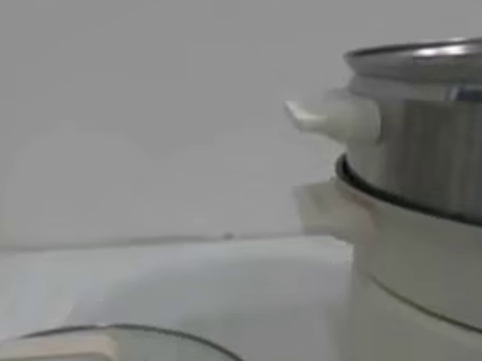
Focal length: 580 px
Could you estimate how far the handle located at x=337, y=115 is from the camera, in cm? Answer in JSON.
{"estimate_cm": 31.8}
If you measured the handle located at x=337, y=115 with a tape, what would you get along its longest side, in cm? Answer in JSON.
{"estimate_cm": 5.0}
